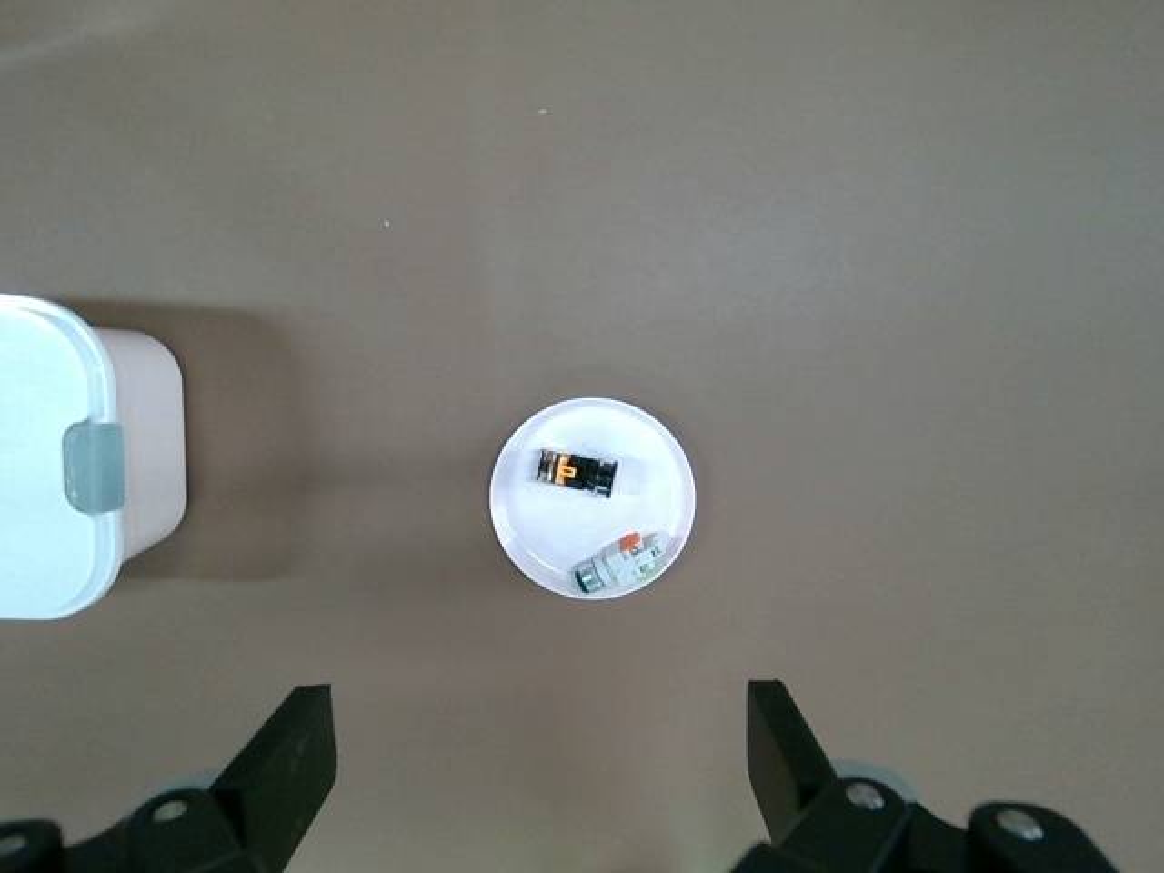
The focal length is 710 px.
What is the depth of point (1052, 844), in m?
0.091
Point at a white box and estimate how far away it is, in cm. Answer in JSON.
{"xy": [40, 491], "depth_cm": 50.8}
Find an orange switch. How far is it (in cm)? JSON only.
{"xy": [575, 471], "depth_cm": 61.5}
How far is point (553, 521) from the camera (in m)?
0.650
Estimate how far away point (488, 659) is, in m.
0.676
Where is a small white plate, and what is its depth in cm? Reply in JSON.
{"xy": [648, 455], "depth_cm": 63.9}
